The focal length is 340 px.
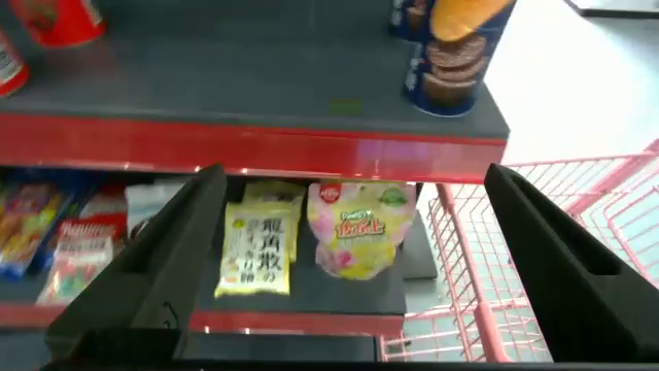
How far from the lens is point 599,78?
2204 millimetres

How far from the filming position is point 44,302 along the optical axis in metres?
0.579

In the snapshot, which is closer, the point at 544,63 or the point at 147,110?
the point at 147,110

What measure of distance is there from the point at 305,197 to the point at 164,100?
48.5cm

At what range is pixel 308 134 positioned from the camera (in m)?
0.265

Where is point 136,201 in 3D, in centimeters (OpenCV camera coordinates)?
(-37.4, 3.0, 65.9)

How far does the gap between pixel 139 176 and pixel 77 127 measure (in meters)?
0.533

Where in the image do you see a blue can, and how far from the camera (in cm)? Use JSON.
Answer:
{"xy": [452, 52], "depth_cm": 23.9}

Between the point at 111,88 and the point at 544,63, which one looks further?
the point at 544,63

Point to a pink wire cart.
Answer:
[484, 322]

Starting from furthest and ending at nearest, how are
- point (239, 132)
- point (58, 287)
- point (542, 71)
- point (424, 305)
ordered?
point (542, 71) → point (424, 305) → point (58, 287) → point (239, 132)

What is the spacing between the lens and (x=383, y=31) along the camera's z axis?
0.383 metres

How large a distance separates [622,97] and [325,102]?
2.618 metres

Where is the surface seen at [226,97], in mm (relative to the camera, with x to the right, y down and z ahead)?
(-84, -73, 278)

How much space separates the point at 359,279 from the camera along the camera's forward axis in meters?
0.627

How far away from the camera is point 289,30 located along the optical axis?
376 mm

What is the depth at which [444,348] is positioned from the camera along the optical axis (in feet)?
3.228

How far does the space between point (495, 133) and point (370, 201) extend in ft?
0.934

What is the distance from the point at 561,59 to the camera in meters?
2.378
